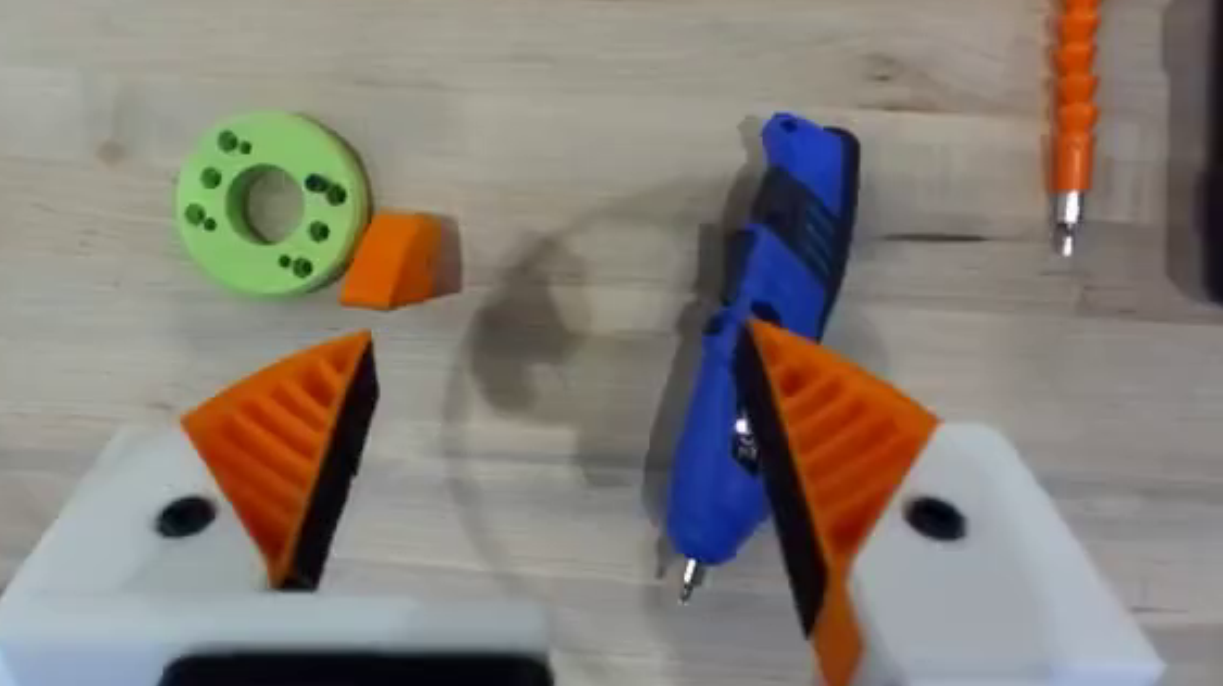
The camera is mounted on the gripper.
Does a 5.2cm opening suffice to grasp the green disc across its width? no
